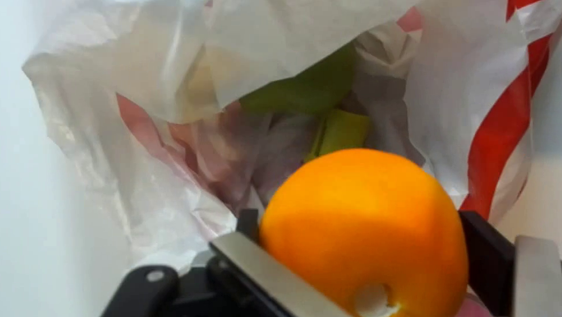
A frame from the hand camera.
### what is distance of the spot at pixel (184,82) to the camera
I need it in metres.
0.274 m.

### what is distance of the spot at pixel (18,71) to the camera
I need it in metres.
0.413 m.

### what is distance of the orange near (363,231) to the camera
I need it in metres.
0.129 m.

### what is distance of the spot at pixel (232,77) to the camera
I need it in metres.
0.262 m.

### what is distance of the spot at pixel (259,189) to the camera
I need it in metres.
0.368 m.

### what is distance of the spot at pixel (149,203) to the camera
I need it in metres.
0.365 m.

